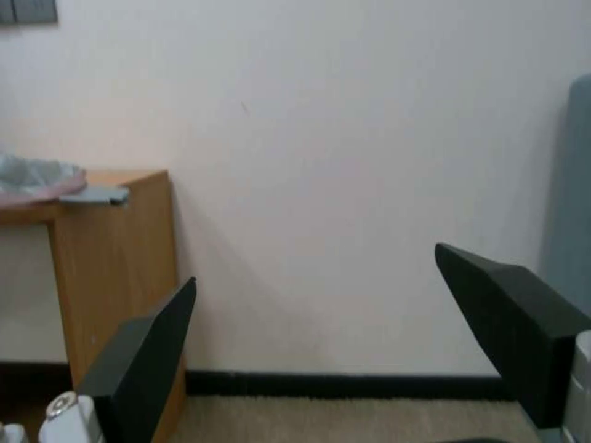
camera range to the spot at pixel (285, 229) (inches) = 26.9
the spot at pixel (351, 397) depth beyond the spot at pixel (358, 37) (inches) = 6.0
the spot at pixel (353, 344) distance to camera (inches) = 28.7
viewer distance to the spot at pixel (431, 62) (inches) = 23.8
